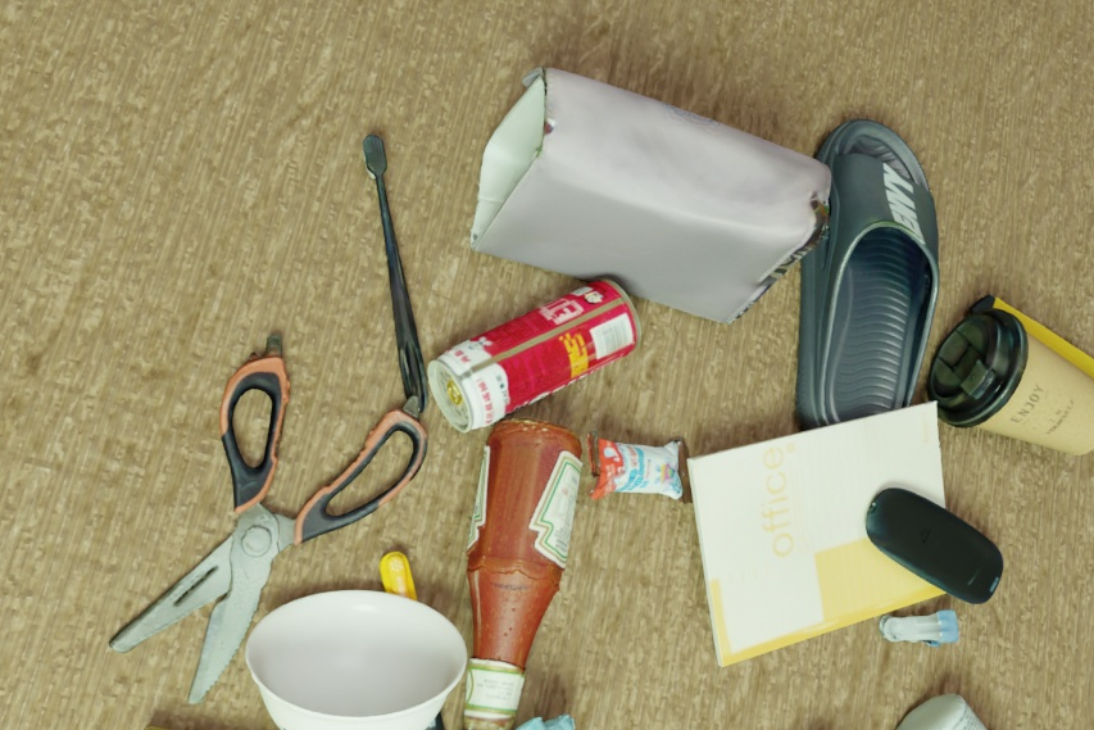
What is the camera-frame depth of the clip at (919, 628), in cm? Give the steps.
Edge pixels: (880, 633), (958, 625)
Physical size across the line of sight ≈ 5.7 cm
Size in pixels = √((958 - 880)² + (633 - 625)²) = 78 px
Focal length ≈ 1180 px
Distance from the camera = focal length × physical size / size in pixels = 1180 × 5.7 / 78 = 86.2 cm
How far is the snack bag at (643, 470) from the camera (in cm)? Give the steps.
Edge pixels: (589, 465), (683, 467)
Physical size across the line of sight ≈ 6.2 cm
Size in pixels = √((683 - 589)² + (467 - 465)²) = 94 px
Distance from the camera = focal length × physical size / size in pixels = 1180 × 6.2 / 94 = 77.8 cm
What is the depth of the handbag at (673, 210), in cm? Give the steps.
Edge pixels: (484, 147), (812, 245)
Physical size across the line of sight ≈ 22.0 cm
Size in pixels = √((812 - 484)² + (245 - 147)²) = 342 px
Distance from the camera = focal length × physical size / size in pixels = 1180 × 22.0 / 342 = 75.9 cm
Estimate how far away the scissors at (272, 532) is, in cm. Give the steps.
Edge pixels: (277, 337), (121, 651)
Physical size across the line of sight ≈ 20.5 cm
Size in pixels = √((277 - 121)² + (651 - 337)²) = 351 px
Distance from the camera = focal length × physical size / size in pixels = 1180 × 20.5 / 351 = 68.9 cm
